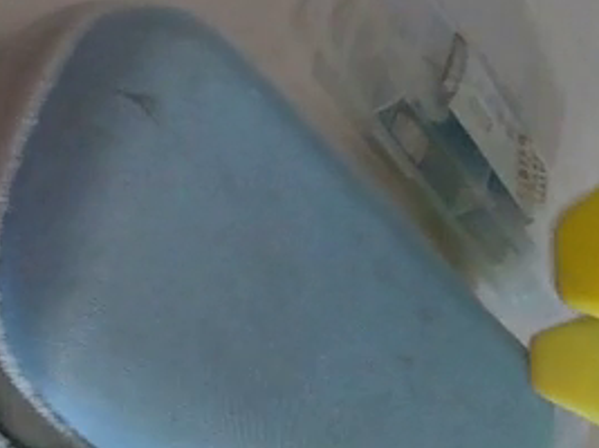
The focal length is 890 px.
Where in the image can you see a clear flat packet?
(429, 122)

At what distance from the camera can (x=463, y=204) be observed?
26.5 cm

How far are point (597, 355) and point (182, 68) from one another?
0.446 feet

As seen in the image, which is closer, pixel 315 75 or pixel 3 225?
pixel 3 225

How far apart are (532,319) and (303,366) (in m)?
0.17

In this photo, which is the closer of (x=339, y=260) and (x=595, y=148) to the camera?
(x=339, y=260)

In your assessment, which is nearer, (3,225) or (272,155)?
(3,225)

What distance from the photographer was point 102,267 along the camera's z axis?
13.1 cm

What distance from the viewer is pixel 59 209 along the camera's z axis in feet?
0.42

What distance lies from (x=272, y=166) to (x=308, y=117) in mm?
70

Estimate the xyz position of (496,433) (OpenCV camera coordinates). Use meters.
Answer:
(0.046, 0.050, 0.215)

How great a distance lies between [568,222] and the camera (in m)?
0.14

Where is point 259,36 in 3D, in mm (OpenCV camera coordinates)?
(-10, -45, 215)

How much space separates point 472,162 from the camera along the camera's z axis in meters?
0.26

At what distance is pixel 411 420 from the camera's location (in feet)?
0.61

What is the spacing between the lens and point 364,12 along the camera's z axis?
248mm

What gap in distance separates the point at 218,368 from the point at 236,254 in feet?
0.07

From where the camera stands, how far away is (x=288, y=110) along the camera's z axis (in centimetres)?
16.7
